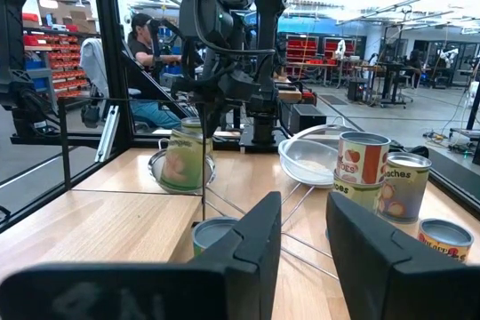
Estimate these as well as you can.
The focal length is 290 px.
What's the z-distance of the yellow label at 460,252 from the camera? 14.3 inches
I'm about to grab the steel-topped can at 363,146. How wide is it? 2.3 inches
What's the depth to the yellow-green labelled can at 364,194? 14.4 inches
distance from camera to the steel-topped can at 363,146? 13.7 inches
